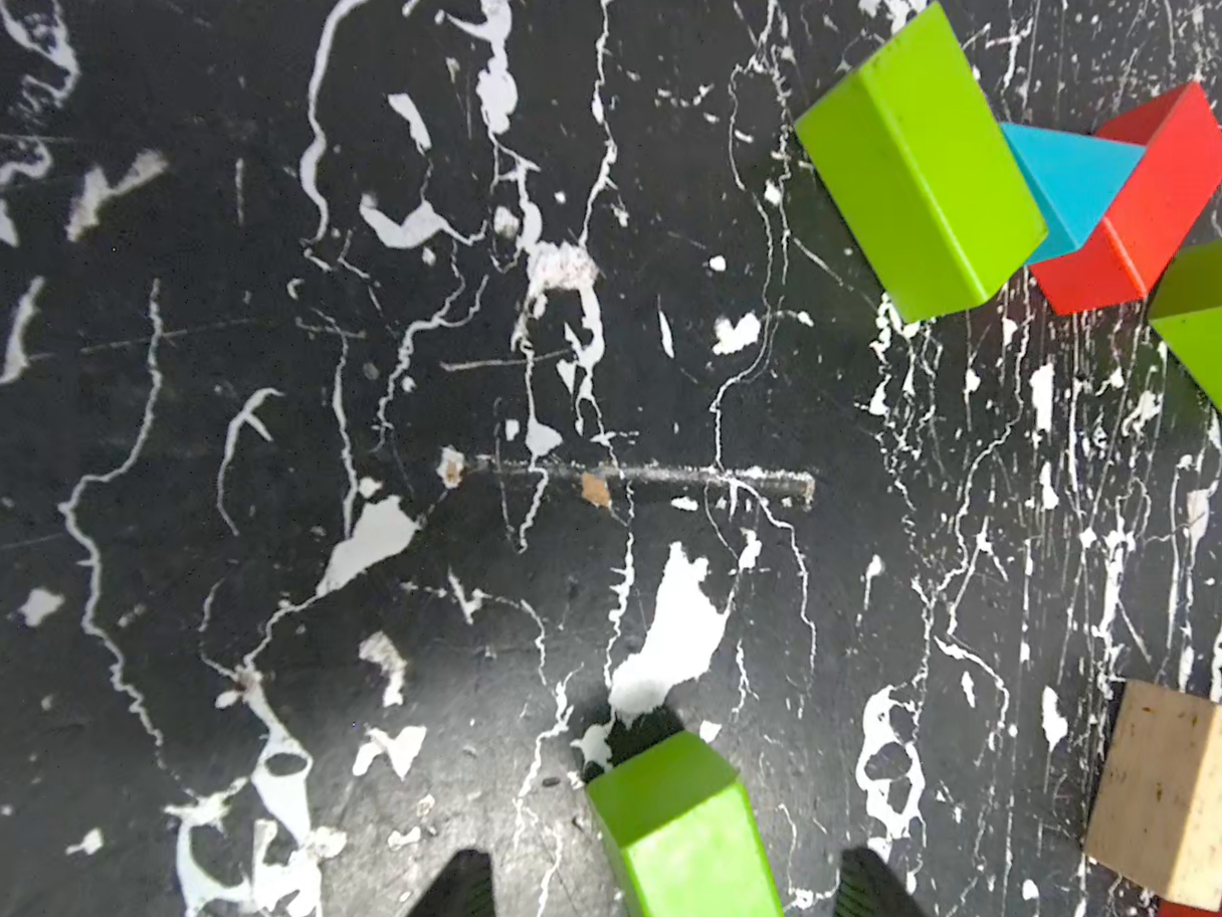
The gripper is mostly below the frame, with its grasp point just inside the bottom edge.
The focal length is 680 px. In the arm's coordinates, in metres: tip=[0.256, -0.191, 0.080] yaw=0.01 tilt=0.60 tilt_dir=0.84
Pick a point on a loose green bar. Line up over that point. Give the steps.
Loose green bar: at (695, 897)
Spot straight below the gripper: (546, 730)
Gap right in the picture ≈ 0.024 m
Gap up in the picture ≈ -0.027 m
Picture right, in the arm's axes = (cos(yaw), sin(yaw)) = (cos(0.01), sin(0.01)) = (1.000, 0.010)
Picture up, in the arm's axes = (-sin(yaw), cos(yaw)) = (-0.010, 1.000)
Move = gap right * picture right + gap up * picture up = 0.024 * (1.000, 0.010) + (-0.027) * (-0.010, 1.000) = (0.024, -0.027) m
Target = tip + move = (0.256, -0.191) + (0.024, -0.027) = (0.280, -0.218) m
Distance to move = sqrt(0.024^2 + (-0.027)^2) = 0.036 m
Lined up to begin with (within 0.02 m)? 0.036 >= 0.02, so no
